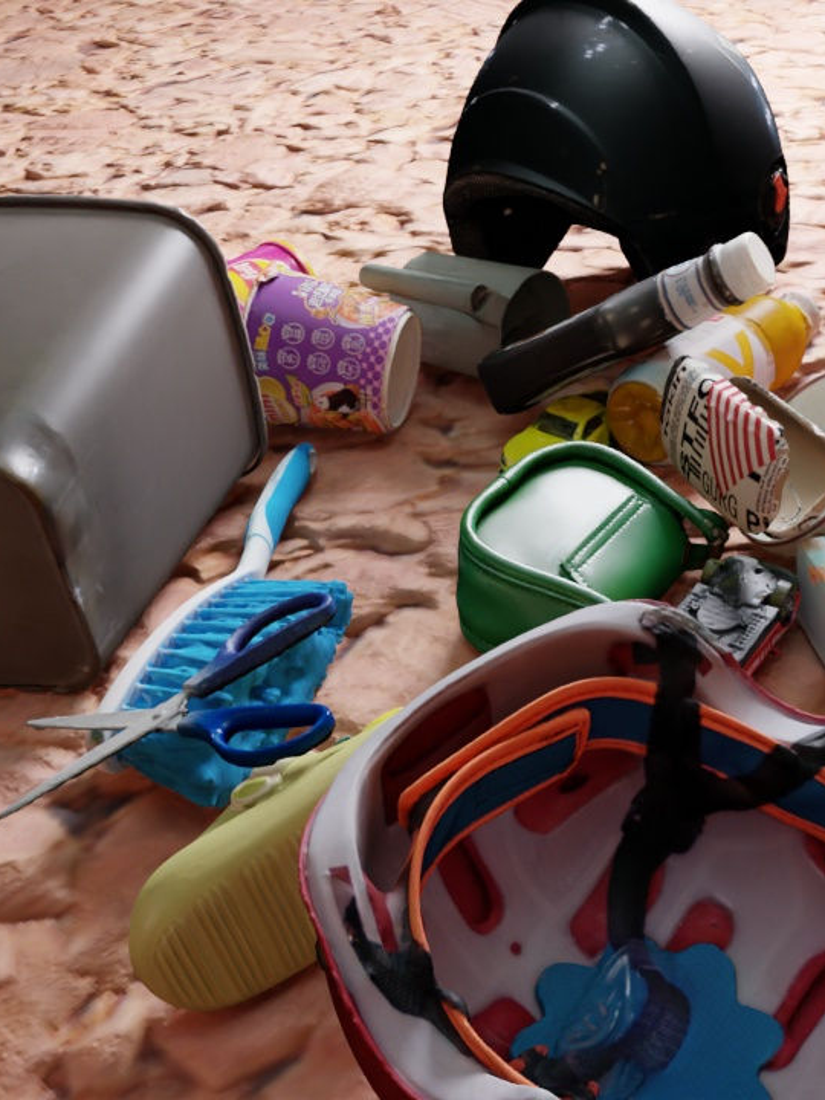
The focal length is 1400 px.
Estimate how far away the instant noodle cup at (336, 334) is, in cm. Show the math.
Edges: (250, 344), (421, 345)
Real size ≈ 11.3 cm
Apparent size = √((421 − 250)² + (345 − 344)²) = 171 px
Distance = focal length × real size ÷ apparent size = 1400 × 11.3 ÷ 171 = 92.5 cm
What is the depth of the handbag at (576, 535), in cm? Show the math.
Edges: (458, 609), (728, 526)
Real size ≈ 15.0 cm
Apparent size = √((728 − 458)² + (609 − 526)²) = 282 px
Distance = focal length × real size ÷ apparent size = 1400 × 15.0 ÷ 282 = 74.5 cm
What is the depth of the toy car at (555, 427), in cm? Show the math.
Edges: (500, 462), (611, 432)
Real size ≈ 7.3 cm
Apparent size = √((611 − 500)² + (462 − 432)²) = 115 px
Distance = focal length × real size ÷ apparent size = 1400 × 7.3 ÷ 115 = 88.9 cm
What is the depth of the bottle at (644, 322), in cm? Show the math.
Edges: (486, 392), (772, 256)
Real size ≈ 19.7 cm
Apparent size = √((772 − 486)² + (392 − 256)²) = 317 px
Distance = focal length × real size ÷ apparent size = 1400 × 19.7 ÷ 317 = 87.0 cm
